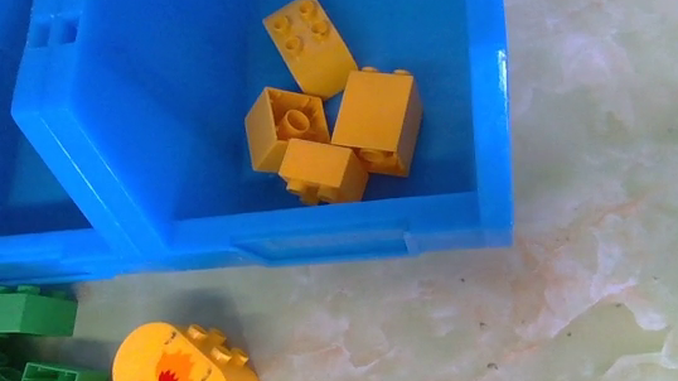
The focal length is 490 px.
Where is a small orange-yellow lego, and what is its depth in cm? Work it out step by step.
Location: (379, 117)
Edge pixels: (366, 170), (390, 73)
Size in the image = sqrt((390 - 366)^2 + (170 - 73)^2) = 100 px
Actual size ≈ 4.7 cm
Distance = focal length * actual size / size in the image = 490 * 4.7 / 100 = 23.0 cm
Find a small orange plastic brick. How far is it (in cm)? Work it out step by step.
Location: (315, 53)
Edge pixels: (287, 64), (338, 33)
Size in the image = sqrt((338 - 287)^2 + (64 - 33)^2) = 60 px
Actual size ≈ 3.1 cm
Distance = focal length * actual size / size in the image = 490 * 3.1 / 60 = 25.3 cm
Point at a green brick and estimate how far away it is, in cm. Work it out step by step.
Location: (29, 312)
Edge pixels: (38, 288), (38, 334)
Size in the image = 334 - 288 = 46 px
Actual size ≈ 2.4 cm
Distance = focal length * actual size / size in the image = 490 * 2.4 / 46 = 25.6 cm
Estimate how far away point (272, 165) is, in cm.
24.8
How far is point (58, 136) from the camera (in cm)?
16.6
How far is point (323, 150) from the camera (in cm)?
22.5
